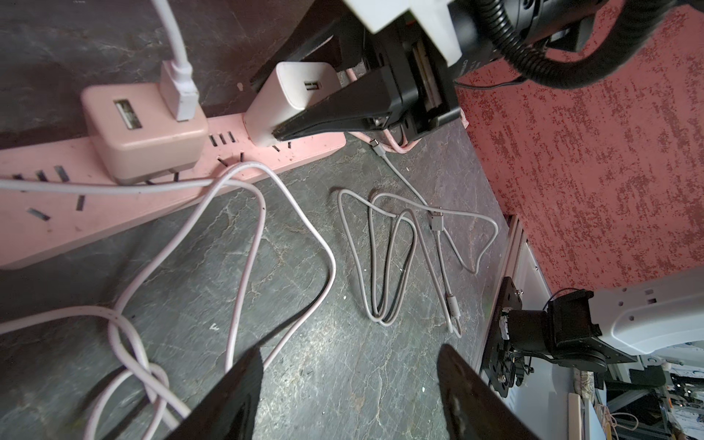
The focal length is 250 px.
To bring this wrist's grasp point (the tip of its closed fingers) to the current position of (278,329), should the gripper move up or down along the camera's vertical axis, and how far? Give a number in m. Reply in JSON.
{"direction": "down", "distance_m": 0.031}

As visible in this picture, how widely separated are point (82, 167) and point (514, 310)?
54.2 cm

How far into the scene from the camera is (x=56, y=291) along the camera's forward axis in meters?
0.126

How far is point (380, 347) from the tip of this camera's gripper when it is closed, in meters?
0.179

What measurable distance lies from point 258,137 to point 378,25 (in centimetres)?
12.0

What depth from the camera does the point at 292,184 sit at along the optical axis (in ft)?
0.750

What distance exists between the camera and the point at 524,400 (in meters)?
0.433

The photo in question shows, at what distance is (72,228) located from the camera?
115mm

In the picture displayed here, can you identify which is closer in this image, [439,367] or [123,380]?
[439,367]

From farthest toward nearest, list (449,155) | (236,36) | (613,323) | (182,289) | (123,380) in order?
1. (449,155)
2. (613,323)
3. (236,36)
4. (182,289)
5. (123,380)

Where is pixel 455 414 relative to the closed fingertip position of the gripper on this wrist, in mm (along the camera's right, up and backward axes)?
(35, -10, 14)

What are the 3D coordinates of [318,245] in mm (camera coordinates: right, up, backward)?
(-29, -24, -233)

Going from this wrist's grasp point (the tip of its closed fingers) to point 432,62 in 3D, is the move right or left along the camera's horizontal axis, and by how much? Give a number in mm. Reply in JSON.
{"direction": "right", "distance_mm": 43}

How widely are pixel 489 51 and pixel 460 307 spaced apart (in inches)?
12.84

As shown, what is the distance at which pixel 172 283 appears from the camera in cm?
15.7

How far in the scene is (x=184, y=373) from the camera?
15.1 cm

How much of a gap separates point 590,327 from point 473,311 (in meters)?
0.136

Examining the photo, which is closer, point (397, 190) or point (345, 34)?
point (345, 34)

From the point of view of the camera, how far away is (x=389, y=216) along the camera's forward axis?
30.8 cm

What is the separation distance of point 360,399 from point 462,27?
27.0 cm

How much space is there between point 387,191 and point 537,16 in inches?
8.05

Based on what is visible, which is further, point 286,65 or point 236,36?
point 236,36

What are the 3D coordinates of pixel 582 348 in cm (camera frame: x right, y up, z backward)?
(31.2, -16.4, -33.1)

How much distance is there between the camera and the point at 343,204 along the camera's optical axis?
10.41 inches

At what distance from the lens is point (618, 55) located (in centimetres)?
8.4

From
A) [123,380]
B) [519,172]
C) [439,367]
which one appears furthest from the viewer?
[519,172]

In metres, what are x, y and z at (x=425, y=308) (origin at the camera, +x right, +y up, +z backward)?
(0.098, -0.109, -0.317)
